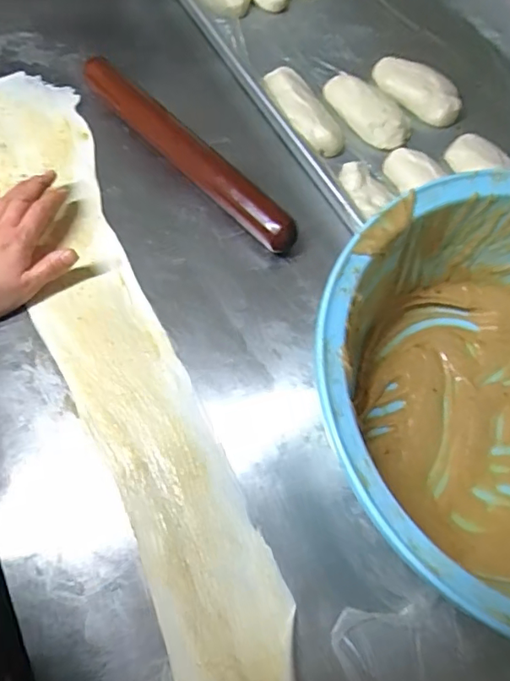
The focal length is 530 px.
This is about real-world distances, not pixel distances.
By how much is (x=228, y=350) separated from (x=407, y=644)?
0.941 ft

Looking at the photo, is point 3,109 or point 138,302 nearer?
point 138,302

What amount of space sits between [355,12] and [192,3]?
8.98 inches

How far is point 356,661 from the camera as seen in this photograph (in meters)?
0.41

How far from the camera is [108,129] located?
23.93 inches

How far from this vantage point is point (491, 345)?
52.9cm

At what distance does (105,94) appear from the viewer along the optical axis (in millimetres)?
618

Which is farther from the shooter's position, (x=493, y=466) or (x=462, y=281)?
(x=462, y=281)

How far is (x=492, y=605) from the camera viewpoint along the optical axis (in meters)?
0.32

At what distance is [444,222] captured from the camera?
46.2 centimetres

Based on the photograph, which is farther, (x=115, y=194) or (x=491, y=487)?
(x=115, y=194)

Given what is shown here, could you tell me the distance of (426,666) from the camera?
1.315 feet

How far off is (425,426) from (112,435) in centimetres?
28.5

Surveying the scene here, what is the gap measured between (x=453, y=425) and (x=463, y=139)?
345 mm

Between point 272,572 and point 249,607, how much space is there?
0.103ft

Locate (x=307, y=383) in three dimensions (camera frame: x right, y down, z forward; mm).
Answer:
(51, 41, 508)

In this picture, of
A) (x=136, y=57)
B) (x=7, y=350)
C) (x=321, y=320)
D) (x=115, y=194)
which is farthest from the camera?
(x=136, y=57)

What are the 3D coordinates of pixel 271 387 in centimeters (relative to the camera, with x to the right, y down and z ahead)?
(1.6, 4.4, 50.3)

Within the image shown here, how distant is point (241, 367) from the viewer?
50.8cm

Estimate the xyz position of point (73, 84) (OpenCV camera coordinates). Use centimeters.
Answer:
(-21.6, -30.5, 62.9)

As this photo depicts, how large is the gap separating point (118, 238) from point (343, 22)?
1.490ft

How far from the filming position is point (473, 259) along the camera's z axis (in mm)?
514

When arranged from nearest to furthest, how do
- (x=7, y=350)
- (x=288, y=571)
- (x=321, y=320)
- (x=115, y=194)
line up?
(x=321, y=320)
(x=288, y=571)
(x=7, y=350)
(x=115, y=194)
